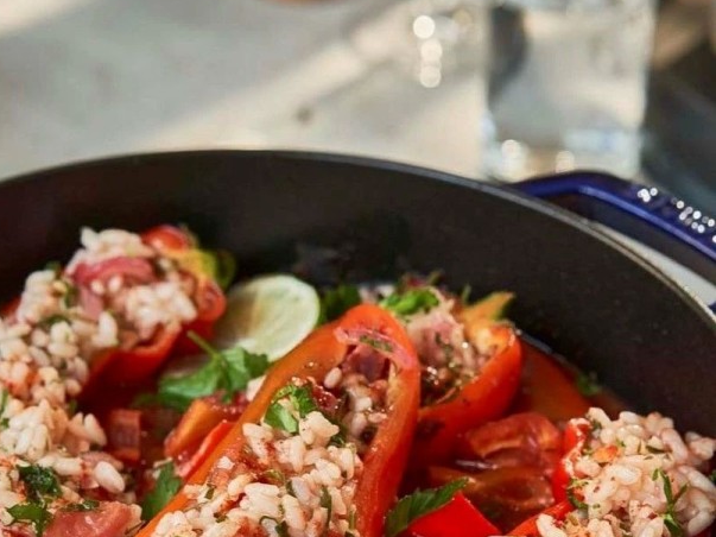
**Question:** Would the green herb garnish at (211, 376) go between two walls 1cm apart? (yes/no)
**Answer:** no

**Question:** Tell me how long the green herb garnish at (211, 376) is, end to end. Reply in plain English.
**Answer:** About 3cm.

